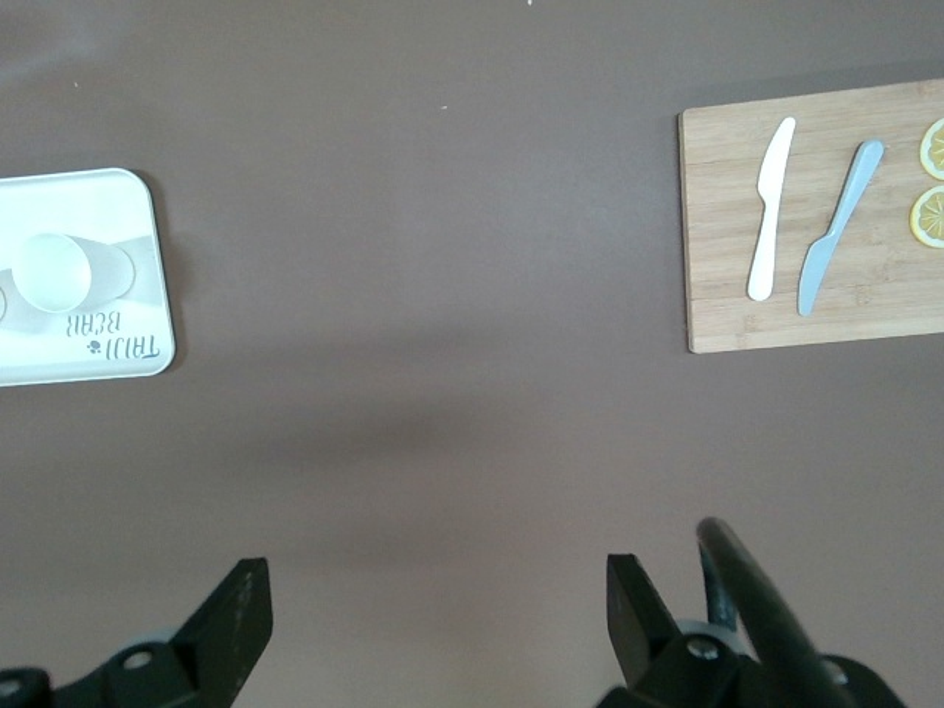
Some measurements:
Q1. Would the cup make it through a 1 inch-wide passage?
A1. no

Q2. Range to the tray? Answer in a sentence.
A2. Measured from the camera, the tray is 24.9 inches away.

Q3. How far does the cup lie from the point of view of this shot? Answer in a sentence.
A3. The z-distance from the camera to the cup is 21.8 inches.

